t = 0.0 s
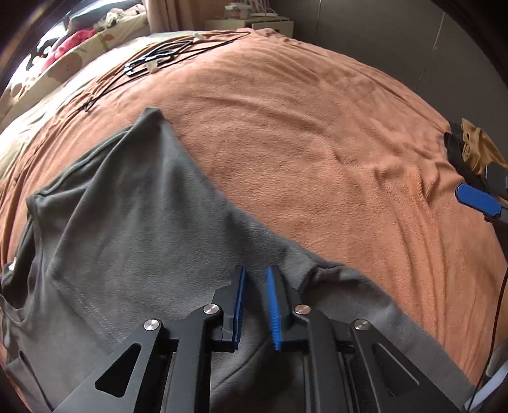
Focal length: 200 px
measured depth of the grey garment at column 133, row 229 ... 12.4 centimeters
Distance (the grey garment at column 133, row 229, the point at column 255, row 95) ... 17.3 centimeters
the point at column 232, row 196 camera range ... 14.0 centimeters
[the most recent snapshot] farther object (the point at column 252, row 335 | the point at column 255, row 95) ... The point at column 255, row 95
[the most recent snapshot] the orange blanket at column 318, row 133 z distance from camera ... 16.6 centimeters
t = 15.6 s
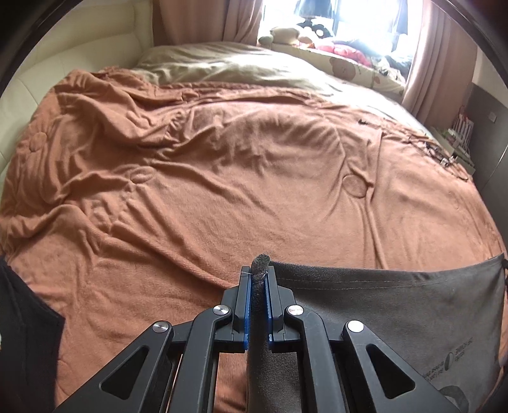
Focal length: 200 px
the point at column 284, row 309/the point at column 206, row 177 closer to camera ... The point at column 284, row 309
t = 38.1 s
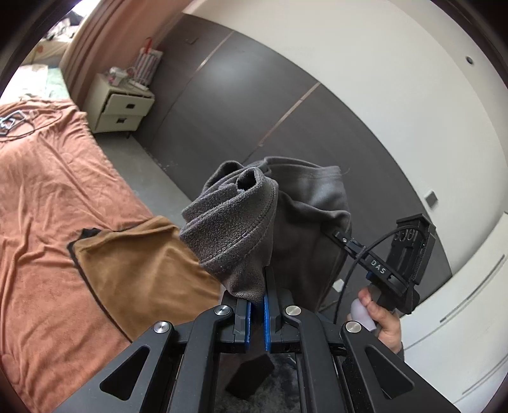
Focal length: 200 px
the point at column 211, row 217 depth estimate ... 9.0 centimeters
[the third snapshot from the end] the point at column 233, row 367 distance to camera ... 9.2 centimeters
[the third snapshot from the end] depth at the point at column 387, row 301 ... 10.2 centimeters
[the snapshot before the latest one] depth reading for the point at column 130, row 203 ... 26.2 centimeters
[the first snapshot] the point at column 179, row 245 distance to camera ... 12.1 centimeters
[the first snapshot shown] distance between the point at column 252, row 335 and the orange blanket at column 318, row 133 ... 17.4 centimeters
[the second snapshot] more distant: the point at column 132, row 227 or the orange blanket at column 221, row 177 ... The orange blanket at column 221, row 177
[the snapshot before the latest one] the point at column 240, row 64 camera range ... 55.1 centimeters
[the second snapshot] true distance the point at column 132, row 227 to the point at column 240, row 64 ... 67.7 centimeters
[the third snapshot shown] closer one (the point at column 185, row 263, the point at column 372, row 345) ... The point at column 372, row 345
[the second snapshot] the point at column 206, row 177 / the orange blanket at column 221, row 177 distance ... 2.5 centimeters
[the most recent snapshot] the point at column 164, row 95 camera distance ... 106.0 centimeters
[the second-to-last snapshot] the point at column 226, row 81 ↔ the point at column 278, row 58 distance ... 37.5 centimeters
